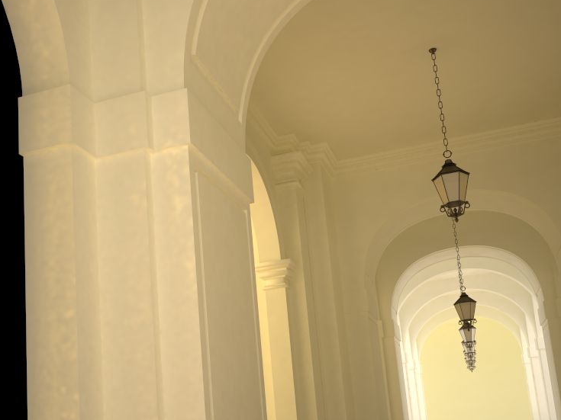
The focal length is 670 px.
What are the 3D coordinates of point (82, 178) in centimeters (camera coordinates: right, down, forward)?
(-140, -22, 471)

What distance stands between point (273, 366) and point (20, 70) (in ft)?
23.0

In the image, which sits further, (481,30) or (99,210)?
(481,30)

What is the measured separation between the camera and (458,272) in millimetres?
24081

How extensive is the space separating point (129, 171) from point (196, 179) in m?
0.49

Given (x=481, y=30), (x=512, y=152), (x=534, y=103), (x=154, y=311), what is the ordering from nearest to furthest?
(x=154, y=311) < (x=481, y=30) < (x=534, y=103) < (x=512, y=152)

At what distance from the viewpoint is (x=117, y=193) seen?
481 centimetres

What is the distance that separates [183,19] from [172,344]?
95.6 inches

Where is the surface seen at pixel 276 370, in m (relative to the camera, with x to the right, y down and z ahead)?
(-0.06, 2.61, 10.69)

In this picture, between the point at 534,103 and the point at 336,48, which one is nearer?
the point at 336,48

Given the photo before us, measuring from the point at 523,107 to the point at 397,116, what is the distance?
2187 mm

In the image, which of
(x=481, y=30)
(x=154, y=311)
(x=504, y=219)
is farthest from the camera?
(x=504, y=219)

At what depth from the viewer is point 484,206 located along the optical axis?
45.3 feet

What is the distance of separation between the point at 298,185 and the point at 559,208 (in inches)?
185

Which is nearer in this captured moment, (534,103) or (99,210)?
(99,210)

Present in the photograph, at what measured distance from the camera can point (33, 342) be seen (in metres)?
4.32

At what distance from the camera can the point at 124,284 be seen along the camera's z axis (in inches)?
181

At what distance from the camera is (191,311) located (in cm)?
450

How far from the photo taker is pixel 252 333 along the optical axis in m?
5.55

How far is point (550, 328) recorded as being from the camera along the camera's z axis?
1591cm

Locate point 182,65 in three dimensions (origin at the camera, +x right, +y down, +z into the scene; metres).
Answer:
(-0.72, -1.04, 5.07)

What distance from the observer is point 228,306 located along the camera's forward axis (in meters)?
5.10

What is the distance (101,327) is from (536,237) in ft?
46.5
